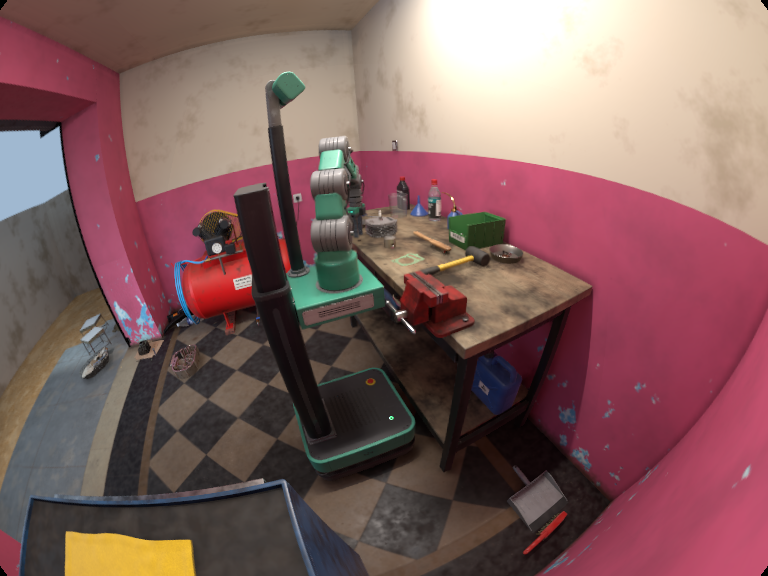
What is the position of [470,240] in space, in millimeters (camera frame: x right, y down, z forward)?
(374, -205, 1186)

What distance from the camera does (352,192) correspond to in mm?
1277

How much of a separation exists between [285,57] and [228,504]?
3172mm

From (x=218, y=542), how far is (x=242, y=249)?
6.939ft

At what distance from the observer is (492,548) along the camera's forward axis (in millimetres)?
788

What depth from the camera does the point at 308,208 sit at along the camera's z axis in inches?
111.77

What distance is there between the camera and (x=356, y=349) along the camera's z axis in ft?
6.712

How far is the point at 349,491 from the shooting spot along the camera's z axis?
111.2cm

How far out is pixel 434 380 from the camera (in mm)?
1421

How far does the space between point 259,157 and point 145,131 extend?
1.268 meters

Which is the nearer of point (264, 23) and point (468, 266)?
point (468, 266)

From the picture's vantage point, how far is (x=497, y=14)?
785 millimetres

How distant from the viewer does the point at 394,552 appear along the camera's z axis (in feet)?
2.733

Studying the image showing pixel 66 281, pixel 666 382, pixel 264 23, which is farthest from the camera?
pixel 66 281

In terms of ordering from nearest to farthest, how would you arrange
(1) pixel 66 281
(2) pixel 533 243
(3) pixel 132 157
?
(2) pixel 533 243 → (3) pixel 132 157 → (1) pixel 66 281

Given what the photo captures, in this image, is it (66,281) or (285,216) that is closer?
(285,216)

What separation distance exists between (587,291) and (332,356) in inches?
65.14

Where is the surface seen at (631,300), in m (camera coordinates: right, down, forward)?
(0.865, 0.044, 0.735)

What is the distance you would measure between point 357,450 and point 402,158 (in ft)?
6.345

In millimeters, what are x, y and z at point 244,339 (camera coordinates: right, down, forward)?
(-1179, 435, 2193)

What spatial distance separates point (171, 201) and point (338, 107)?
6.322 ft

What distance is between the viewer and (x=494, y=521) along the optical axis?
35.55 inches

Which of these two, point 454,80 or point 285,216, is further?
point 454,80
